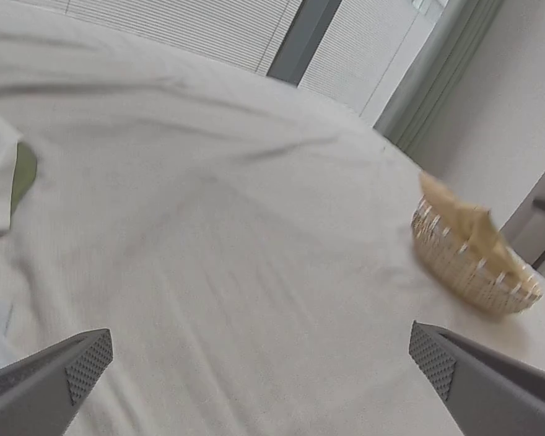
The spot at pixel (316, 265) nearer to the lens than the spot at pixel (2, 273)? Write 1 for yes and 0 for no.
0
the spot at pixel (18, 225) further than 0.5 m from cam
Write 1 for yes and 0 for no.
0
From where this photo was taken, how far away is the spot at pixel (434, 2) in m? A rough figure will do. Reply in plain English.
The camera sees the spot at pixel (434, 2) at a depth of 1.41 m.
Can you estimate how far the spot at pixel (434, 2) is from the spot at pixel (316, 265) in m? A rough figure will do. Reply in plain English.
A string stretched from the spot at pixel (316, 265) to the spot at pixel (434, 2) would measure 1.79 m.
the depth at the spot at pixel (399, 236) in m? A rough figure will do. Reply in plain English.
The spot at pixel (399, 236) has a depth from the camera of 0.58 m.
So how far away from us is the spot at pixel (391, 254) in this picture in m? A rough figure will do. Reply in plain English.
The distance between the lens and the spot at pixel (391, 254) is 0.51 m.
